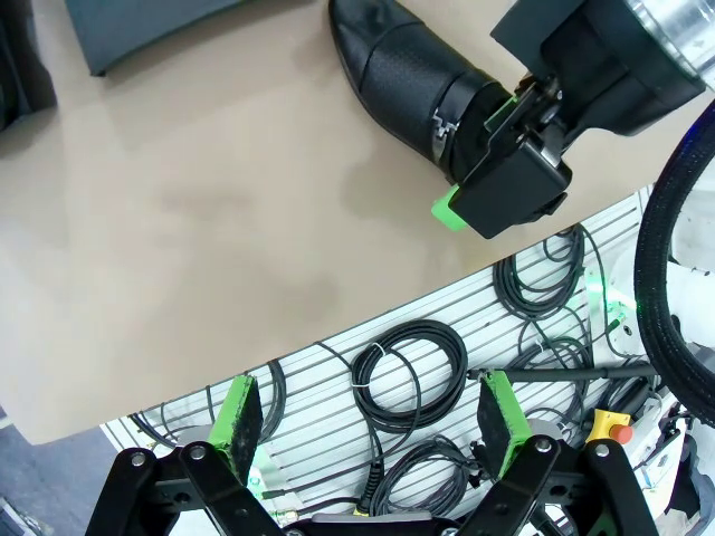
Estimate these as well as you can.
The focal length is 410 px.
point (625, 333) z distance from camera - 61 centimetres
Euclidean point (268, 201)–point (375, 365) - 31 centimetres
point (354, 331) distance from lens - 55 centimetres
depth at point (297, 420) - 57 centimetres
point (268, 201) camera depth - 36 centimetres
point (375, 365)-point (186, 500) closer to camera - Point (186, 500)
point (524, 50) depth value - 15 centimetres
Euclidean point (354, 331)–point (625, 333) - 49 centimetres
